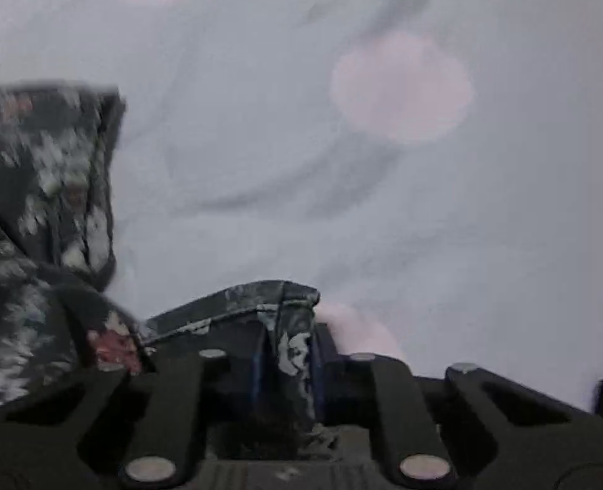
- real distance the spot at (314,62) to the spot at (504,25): 0.112 m.
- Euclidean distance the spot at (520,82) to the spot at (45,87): 0.249 m.
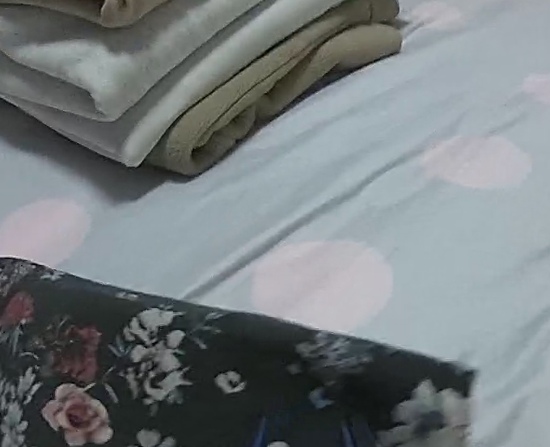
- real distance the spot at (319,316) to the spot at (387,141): 0.150 m.
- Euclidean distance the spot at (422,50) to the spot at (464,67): 0.043 m.
